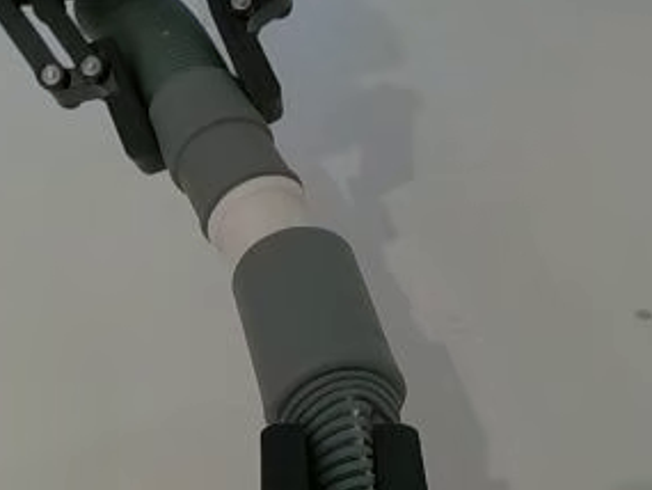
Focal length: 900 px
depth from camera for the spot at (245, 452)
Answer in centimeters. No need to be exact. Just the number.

27

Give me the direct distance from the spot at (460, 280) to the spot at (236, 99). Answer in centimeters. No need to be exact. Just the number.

15

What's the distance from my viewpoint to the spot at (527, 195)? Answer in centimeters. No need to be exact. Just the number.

36

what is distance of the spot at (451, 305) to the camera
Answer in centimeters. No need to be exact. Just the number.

33

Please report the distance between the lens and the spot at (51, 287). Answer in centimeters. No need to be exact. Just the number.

33

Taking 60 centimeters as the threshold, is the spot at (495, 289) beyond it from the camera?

no

